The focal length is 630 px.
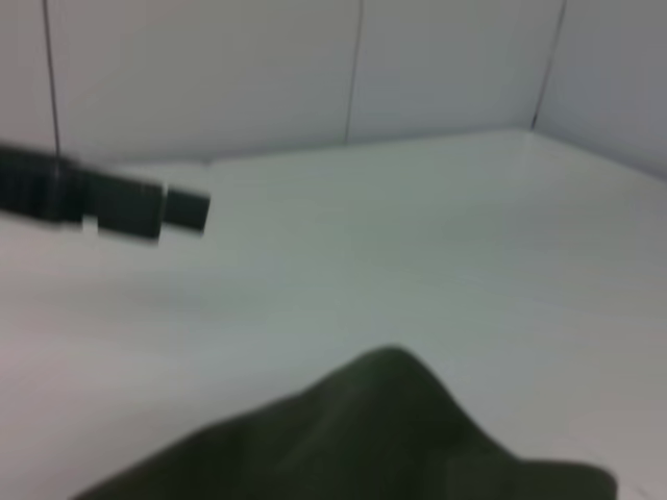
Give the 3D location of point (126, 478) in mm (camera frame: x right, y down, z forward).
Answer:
(-108, 116, 325)

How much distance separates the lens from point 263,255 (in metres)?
0.589

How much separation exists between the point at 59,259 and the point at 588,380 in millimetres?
434

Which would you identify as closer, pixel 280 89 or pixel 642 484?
pixel 642 484

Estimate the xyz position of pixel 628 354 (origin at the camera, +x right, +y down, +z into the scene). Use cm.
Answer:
(22.2, 7.9, 48.9)

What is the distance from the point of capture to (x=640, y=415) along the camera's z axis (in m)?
0.422

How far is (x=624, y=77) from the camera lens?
0.945 m

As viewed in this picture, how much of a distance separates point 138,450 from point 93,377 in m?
0.077

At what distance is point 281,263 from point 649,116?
643 millimetres

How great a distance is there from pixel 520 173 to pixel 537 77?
0.249 m

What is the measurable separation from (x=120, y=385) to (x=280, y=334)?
0.117 metres

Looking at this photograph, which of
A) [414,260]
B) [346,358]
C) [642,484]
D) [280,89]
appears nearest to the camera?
[642,484]

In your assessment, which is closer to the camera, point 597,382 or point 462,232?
point 597,382

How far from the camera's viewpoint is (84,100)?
71.1cm

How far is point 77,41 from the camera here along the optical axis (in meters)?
0.678

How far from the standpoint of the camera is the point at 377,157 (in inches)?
35.93

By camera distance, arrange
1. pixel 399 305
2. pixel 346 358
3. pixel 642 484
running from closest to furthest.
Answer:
1. pixel 642 484
2. pixel 346 358
3. pixel 399 305

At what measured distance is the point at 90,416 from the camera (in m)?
0.365

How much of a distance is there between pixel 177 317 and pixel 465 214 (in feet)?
1.272

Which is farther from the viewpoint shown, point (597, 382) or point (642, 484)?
point (597, 382)

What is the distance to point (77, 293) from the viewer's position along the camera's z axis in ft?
1.628

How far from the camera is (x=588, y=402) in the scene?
0.428 metres

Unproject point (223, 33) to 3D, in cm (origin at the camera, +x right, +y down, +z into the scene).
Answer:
(-13.7, -25.9, 75.5)
